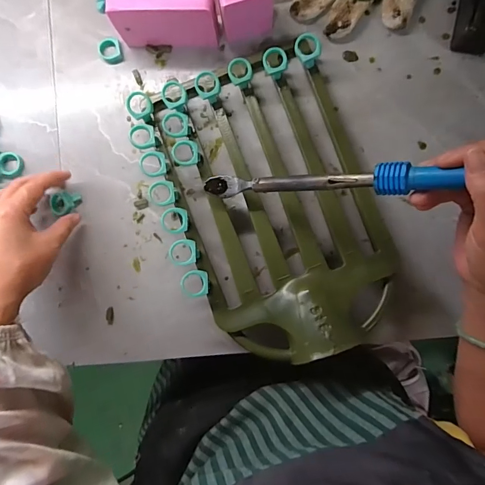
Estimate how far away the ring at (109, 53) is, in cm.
44.8
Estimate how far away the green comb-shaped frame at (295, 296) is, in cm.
40.3
